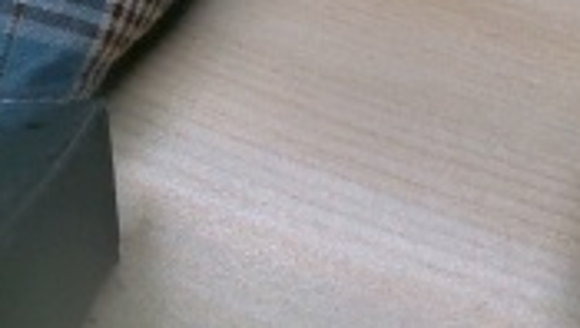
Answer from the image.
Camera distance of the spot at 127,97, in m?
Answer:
About 0.135 meters
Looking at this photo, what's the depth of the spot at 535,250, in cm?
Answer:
About 11.9 centimeters
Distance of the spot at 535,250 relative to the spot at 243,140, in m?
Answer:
About 0.053 meters
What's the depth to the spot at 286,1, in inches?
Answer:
About 5.5 inches
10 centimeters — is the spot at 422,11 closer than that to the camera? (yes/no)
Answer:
No
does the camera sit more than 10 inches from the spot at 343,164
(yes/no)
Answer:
No
